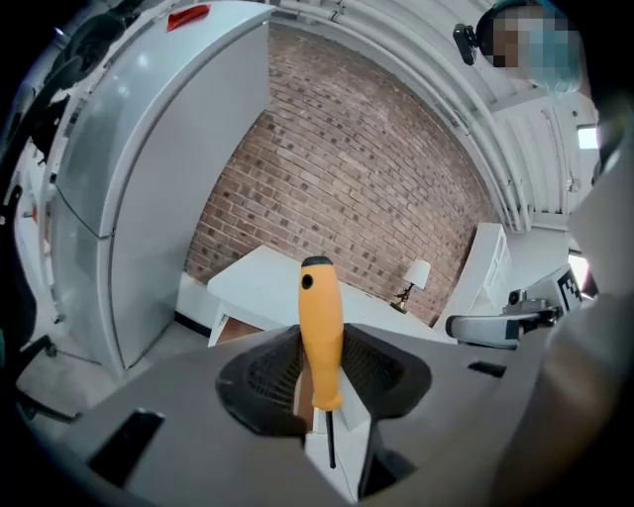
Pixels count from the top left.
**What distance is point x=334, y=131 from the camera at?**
approximately 31.0 in

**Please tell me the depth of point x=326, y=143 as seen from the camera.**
approximately 31.3 in

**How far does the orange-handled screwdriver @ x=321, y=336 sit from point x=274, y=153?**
approximately 37.1 in

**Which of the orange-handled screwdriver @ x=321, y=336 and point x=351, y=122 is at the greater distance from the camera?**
point x=351, y=122

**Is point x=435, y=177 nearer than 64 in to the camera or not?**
yes

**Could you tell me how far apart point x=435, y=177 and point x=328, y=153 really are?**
approximately 37.2 in

